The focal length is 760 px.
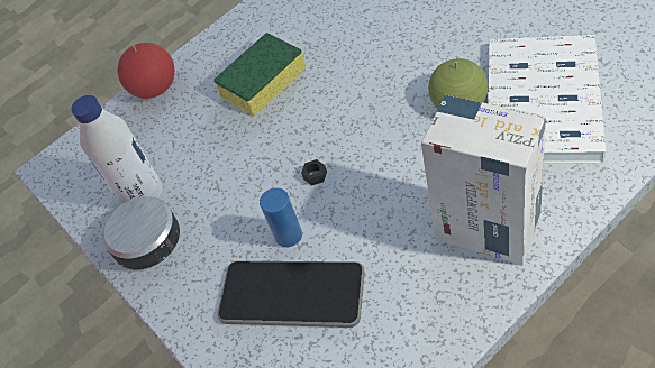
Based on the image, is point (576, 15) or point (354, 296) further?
point (576, 15)

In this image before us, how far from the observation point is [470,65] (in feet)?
2.87

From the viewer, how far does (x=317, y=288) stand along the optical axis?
79.9 centimetres

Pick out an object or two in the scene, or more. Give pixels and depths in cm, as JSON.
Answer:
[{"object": "book", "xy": [553, 91], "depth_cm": 88.2}, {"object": "cylinder", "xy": [281, 217], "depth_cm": 80.0}, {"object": "nut", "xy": [312, 167], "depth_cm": 89.9}, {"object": "box", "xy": [484, 176], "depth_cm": 68.5}]

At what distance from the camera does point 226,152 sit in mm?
949

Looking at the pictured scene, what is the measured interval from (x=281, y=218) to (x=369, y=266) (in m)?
0.11

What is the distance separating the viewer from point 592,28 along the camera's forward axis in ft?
3.14

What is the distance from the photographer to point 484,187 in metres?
0.70

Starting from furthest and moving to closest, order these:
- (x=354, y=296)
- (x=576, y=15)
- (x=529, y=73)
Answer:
(x=576, y=15) > (x=529, y=73) > (x=354, y=296)

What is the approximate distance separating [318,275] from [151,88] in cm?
36.7

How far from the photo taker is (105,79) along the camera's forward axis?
2.25 m

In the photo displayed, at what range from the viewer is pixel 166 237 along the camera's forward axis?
84.9 cm

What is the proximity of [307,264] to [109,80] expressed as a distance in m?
1.61

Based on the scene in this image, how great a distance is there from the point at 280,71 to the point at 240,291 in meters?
0.31

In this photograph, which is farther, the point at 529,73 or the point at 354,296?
the point at 529,73

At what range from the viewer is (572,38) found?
92.5cm

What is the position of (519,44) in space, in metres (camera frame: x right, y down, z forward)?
(0.236, -0.172, 0.936)

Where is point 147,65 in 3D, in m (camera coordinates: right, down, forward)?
(-0.236, -0.155, 0.980)
